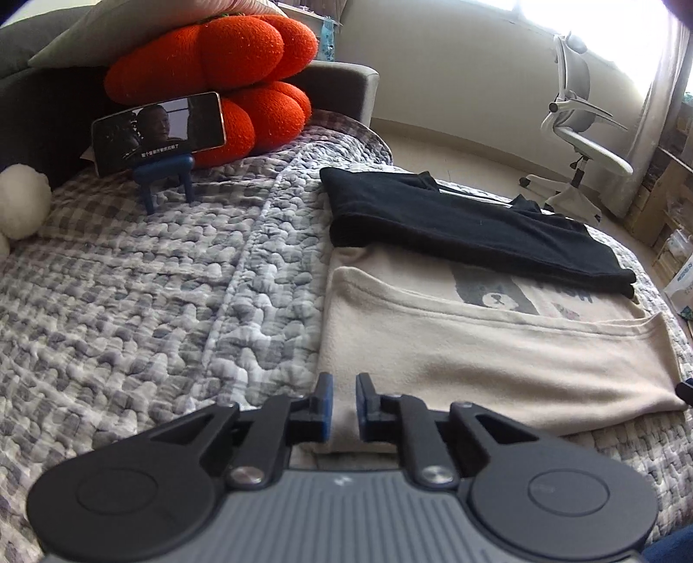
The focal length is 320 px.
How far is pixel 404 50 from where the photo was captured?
151.2 centimetres

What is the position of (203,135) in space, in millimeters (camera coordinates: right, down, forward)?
(-165, -202, 324)

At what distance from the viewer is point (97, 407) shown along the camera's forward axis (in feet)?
0.56

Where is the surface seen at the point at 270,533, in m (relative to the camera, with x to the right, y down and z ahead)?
(-0.011, 0.036, 0.041)

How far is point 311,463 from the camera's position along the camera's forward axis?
153mm

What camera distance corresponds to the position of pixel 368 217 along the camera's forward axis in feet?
0.83

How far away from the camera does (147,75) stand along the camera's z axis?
0.29m

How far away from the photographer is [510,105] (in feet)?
5.24

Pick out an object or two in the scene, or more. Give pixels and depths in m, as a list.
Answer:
- quilted bed (151, 281): 0.255 m
- beige shirt (476, 359): 0.199 m
- folded black garment (468, 229): 0.307 m

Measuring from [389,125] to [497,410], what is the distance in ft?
6.97

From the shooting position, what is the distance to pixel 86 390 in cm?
17.6

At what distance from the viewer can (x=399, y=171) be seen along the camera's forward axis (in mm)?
423

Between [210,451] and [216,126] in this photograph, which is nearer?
[210,451]

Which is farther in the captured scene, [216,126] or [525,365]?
[216,126]

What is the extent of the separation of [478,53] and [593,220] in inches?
47.87

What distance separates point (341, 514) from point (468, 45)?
2257 millimetres

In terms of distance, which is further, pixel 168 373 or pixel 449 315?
pixel 449 315

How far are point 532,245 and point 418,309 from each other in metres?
0.19
